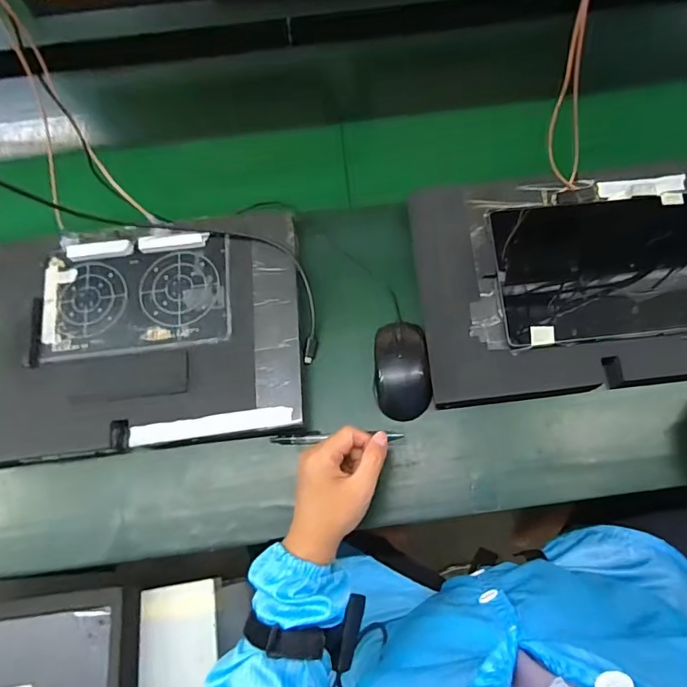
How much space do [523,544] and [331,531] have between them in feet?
2.343

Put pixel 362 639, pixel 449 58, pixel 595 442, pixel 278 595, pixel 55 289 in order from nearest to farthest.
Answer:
pixel 278 595 < pixel 595 442 < pixel 362 639 < pixel 55 289 < pixel 449 58

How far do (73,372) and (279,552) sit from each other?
1.009 feet

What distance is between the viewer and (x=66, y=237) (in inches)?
24.31

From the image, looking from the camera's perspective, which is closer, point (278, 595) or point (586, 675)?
point (586, 675)

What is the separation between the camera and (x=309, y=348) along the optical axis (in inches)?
21.67

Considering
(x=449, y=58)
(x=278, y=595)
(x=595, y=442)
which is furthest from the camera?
(x=449, y=58)

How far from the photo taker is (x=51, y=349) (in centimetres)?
57.5

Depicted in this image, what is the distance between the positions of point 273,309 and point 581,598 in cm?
43.3

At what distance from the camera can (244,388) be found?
0.529 meters

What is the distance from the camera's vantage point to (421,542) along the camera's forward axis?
99.7cm

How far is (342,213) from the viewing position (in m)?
0.605

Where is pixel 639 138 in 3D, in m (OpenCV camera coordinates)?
(0.363, -0.247, 0.550)

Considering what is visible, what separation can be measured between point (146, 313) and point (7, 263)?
181 mm

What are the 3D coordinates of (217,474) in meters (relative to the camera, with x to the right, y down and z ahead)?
(-0.131, 0.146, 0.525)

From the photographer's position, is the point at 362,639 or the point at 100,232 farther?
the point at 100,232

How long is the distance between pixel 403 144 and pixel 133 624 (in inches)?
29.83

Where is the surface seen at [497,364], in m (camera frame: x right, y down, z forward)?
(0.169, 0.025, 0.488)

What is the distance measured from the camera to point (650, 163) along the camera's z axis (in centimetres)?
54.7

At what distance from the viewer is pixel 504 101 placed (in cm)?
68.7

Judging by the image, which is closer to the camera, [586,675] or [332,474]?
[586,675]

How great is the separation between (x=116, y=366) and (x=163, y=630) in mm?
326

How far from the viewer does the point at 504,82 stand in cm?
67.4
